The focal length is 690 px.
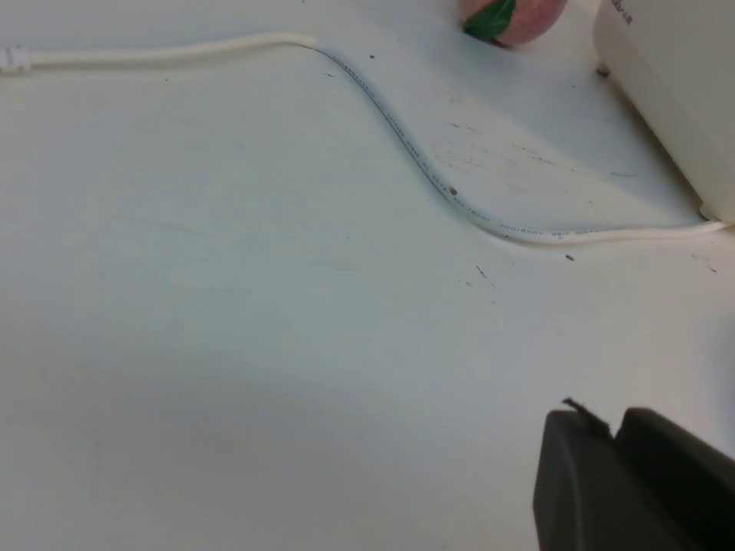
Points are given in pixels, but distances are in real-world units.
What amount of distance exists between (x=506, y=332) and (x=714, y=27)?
26.7 cm

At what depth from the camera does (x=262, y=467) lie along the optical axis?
0.689ft

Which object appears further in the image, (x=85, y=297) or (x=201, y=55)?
(x=201, y=55)

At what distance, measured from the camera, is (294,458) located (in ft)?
0.710

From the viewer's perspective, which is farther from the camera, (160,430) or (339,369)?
(339,369)

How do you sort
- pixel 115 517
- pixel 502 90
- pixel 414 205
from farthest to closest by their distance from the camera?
pixel 502 90 → pixel 414 205 → pixel 115 517

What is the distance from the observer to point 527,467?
9.94 inches

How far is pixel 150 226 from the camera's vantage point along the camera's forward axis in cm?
25.7

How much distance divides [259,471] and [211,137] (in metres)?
0.161

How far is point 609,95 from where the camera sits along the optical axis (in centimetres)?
52.6

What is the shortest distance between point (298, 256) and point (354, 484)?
0.098 meters

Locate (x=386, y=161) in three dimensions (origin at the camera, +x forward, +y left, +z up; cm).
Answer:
(35.0, -0.9, 5.7)

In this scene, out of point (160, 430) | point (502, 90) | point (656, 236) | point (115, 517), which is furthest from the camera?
point (502, 90)

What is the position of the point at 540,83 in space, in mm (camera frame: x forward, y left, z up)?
(495, -121, 135)

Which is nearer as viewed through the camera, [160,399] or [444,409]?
[160,399]

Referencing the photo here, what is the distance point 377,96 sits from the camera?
391 mm

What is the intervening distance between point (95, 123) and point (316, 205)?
9.8 centimetres

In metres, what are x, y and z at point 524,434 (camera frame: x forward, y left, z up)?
(0.263, -0.059, -0.060)

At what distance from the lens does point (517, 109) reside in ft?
1.481

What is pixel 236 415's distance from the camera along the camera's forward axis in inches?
8.58

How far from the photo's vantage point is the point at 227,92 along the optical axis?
33.6 cm

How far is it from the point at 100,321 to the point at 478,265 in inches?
6.76

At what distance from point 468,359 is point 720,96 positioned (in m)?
0.262
